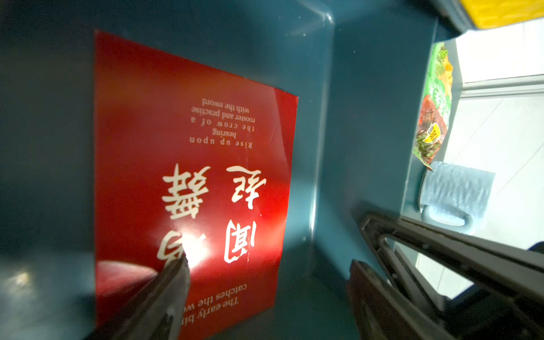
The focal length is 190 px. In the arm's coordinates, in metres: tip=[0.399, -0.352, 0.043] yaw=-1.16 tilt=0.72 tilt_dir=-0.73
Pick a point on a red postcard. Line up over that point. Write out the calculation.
Red postcard: pixel (195, 129)
Going straight down, the gripper lands at: (244, 249)
Gap right in the picture ≈ -0.023 m
Gap up in the picture ≈ 0.067 m
Picture right, in the arm's axes = (cos(yaw), sin(yaw)) = (cos(-1.16), sin(-1.16)) = (0.399, -0.917)
Picture up, in the arm's axes = (-sin(yaw), cos(yaw)) = (0.917, 0.399)
Move = gap right × picture right + gap up × picture up = -0.023 × (0.399, -0.917) + 0.067 × (0.917, 0.399) = (0.052, 0.048) m
New position = tip + move = (0.399, -0.352) + (0.052, 0.048) = (0.451, -0.304) m
Distance to move = √(0.052² + 0.048²) = 0.071 m
Already lined up (within 0.02 m)? 0.071 ≥ 0.02, so no
